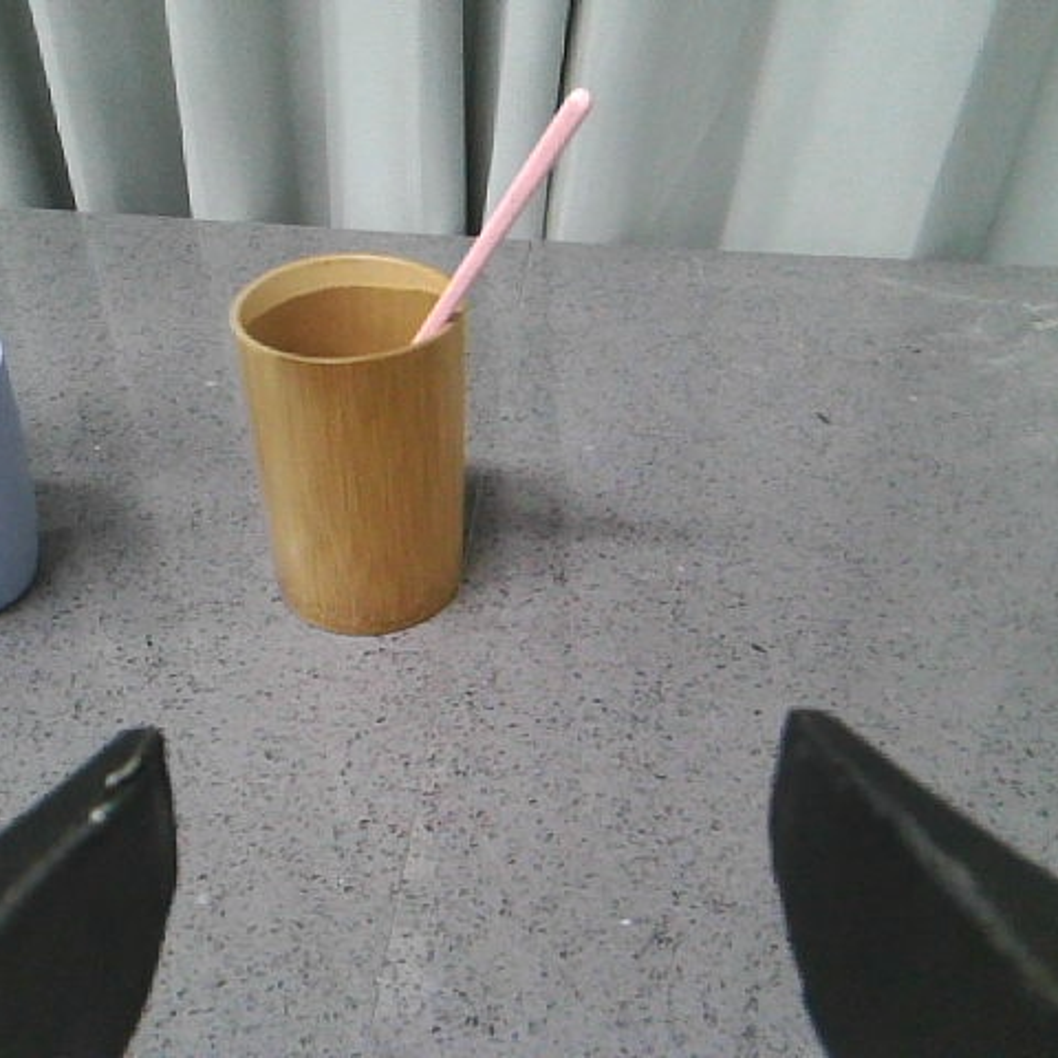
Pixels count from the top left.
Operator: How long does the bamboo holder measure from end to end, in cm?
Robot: 14.5 centimetres.
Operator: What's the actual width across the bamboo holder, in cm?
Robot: 7.6 centimetres.
